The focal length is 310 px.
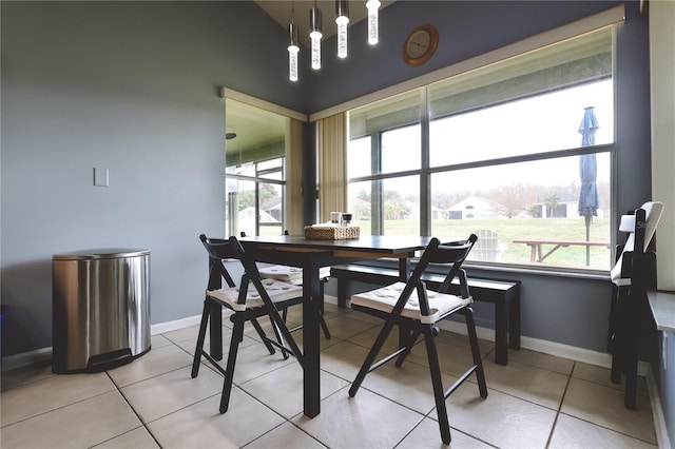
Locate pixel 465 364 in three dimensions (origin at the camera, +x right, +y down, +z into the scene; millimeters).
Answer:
(892, 972, 2139)

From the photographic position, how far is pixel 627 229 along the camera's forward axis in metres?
1.78

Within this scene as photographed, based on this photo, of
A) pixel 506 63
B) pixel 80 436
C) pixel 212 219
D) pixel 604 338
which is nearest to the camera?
pixel 80 436

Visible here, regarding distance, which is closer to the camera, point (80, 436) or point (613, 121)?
point (80, 436)

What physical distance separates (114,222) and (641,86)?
156 inches

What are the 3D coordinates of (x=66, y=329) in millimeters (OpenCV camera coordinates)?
(-1796, 697, 2041)

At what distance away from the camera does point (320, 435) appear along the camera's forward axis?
1.40 metres

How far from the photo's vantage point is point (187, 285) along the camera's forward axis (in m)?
2.98

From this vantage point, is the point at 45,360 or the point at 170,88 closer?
the point at 45,360

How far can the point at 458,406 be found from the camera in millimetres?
1631

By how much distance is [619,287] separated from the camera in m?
1.79

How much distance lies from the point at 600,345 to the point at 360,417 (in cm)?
181

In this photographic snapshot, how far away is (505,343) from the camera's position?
6.98 feet

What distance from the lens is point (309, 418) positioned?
1.53 meters

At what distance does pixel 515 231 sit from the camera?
8.64ft

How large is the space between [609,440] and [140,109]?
3765mm

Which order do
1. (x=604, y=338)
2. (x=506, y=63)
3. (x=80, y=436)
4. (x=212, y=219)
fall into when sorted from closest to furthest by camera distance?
(x=80, y=436), (x=604, y=338), (x=506, y=63), (x=212, y=219)

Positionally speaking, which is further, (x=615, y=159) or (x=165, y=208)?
(x=165, y=208)

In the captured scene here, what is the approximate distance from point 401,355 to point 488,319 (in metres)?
1.03

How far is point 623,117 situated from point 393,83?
1979 mm

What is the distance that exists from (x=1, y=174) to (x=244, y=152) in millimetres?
1953

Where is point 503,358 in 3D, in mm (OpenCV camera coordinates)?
(1148, 930, 2125)

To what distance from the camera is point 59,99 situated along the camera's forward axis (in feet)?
7.52
